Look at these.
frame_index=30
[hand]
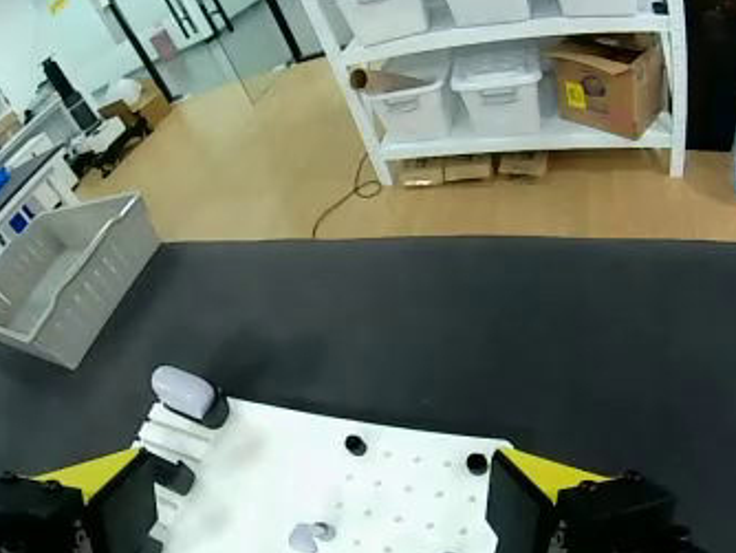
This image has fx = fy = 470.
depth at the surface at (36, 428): 41.3 centimeters.
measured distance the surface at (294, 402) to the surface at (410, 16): 132.9 centimeters.
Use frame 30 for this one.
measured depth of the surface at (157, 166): 296.6 centimeters.
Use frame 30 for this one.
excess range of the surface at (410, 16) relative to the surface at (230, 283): 82.0 centimeters.
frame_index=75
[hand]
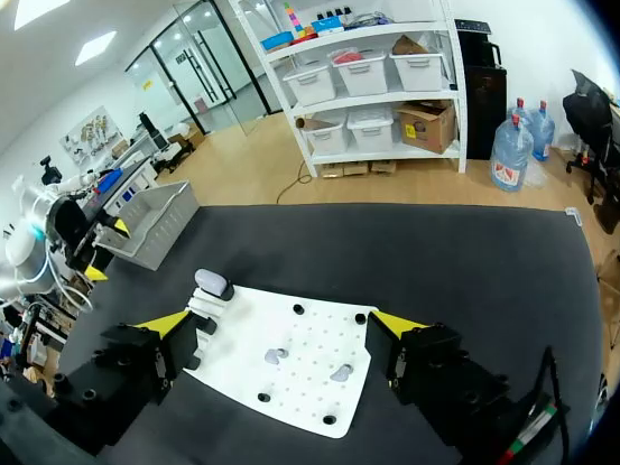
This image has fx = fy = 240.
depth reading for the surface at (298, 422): 19.4 centimeters.
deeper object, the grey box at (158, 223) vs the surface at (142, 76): The surface at (142, 76).
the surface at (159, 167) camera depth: 323.1 centimeters.
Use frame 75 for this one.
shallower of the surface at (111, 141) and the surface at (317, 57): The surface at (317, 57).
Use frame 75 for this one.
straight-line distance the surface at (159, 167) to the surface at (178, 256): 368.5 centimeters.
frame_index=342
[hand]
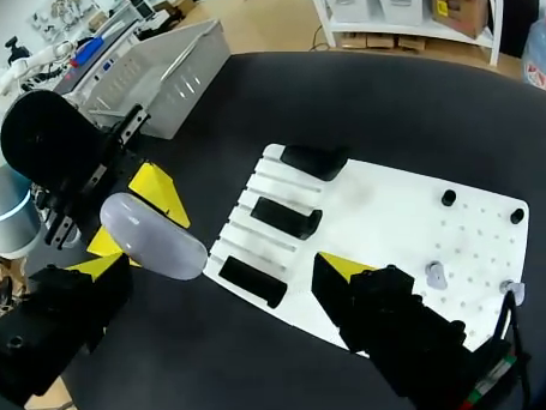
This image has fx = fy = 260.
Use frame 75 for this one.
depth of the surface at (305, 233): 39.2 centimeters.
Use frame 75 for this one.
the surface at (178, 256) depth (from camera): 46.7 centimeters.
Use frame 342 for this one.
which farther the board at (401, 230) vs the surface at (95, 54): The surface at (95, 54).
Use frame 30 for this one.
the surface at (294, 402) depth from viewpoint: 34.0 centimeters.
